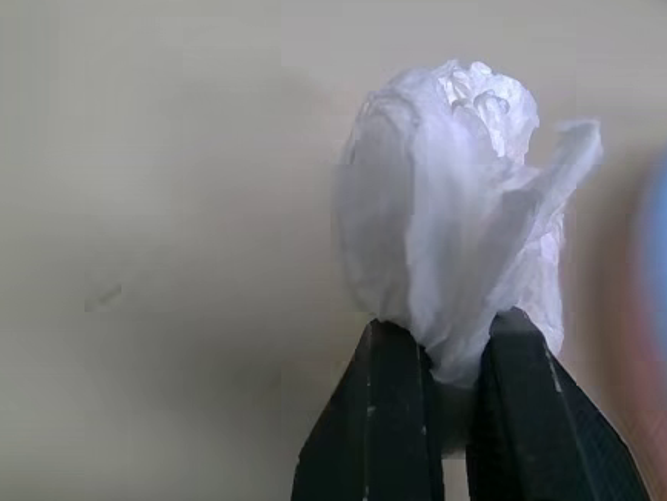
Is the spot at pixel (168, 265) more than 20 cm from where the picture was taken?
no
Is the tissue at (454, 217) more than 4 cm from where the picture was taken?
yes
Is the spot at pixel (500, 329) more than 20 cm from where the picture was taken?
no
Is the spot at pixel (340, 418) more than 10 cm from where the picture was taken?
no
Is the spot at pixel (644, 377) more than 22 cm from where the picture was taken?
no
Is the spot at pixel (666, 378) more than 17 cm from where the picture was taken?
no
